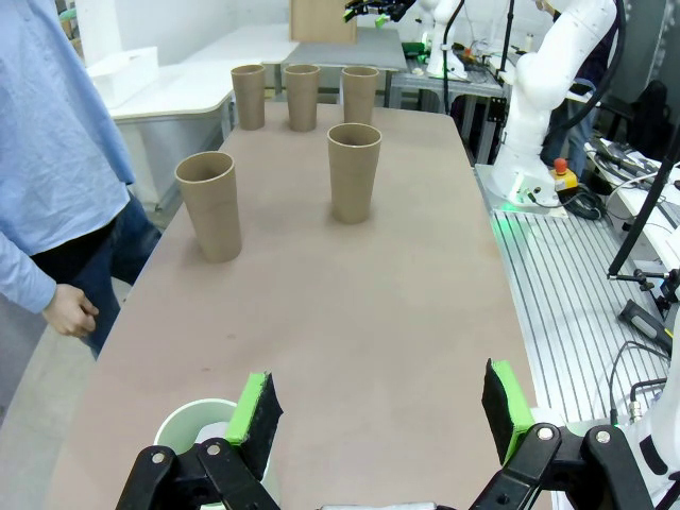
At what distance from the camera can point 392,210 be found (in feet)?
2.346

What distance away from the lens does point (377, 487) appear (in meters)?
0.367

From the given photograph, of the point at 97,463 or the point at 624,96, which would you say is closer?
the point at 97,463

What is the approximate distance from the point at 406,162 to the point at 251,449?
821mm

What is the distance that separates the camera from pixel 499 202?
3.242ft

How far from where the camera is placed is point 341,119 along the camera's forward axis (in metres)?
1.019

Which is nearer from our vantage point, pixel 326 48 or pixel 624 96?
pixel 326 48

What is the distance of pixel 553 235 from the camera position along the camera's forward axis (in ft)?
2.981

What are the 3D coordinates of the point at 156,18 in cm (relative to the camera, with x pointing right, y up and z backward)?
(-106.1, 140.4, -172.6)

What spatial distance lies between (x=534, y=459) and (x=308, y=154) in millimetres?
849

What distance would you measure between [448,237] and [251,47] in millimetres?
2095

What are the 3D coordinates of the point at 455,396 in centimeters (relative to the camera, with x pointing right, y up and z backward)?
(14.3, -16.8, -44.7)

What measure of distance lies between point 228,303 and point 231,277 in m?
0.052

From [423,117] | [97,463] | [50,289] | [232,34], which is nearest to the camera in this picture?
[97,463]

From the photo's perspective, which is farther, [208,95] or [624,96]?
[624,96]

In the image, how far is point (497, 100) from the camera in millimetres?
1971

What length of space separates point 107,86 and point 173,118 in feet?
1.105

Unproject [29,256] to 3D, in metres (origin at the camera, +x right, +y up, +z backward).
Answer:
(-0.579, 0.011, -0.550)

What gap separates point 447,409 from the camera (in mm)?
435

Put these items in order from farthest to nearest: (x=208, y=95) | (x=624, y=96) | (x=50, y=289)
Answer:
(x=624, y=96), (x=208, y=95), (x=50, y=289)

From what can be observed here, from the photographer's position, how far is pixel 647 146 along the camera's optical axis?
2134 mm

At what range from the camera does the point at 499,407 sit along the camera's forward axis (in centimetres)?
11.4

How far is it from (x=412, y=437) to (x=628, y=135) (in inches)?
122.48
